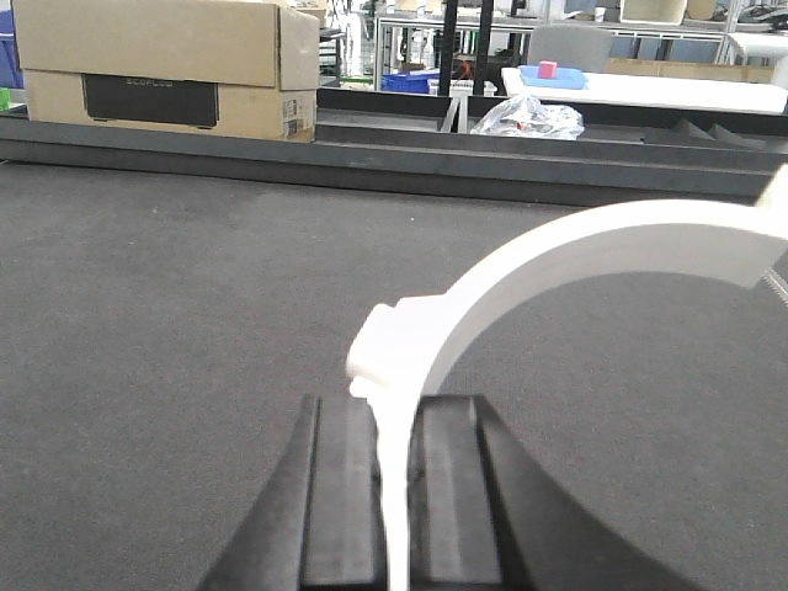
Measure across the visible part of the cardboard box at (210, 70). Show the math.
True span ≈ 51.1 cm
Endpoints: (24, 70), (318, 70)
Apparent span = 318 − 24 = 294 px
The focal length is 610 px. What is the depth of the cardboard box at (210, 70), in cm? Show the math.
Depth = focal length × true span / apparent span = 610 × 51.1 / 294 = 106.0 cm
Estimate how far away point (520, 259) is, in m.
0.140
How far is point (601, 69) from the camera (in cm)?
302.1
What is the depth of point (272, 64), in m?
1.019
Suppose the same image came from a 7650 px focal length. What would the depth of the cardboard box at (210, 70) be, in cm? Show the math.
Depth = focal length × true span / apparent span = 7650 × 51.1 / 294 = 1329.6 cm
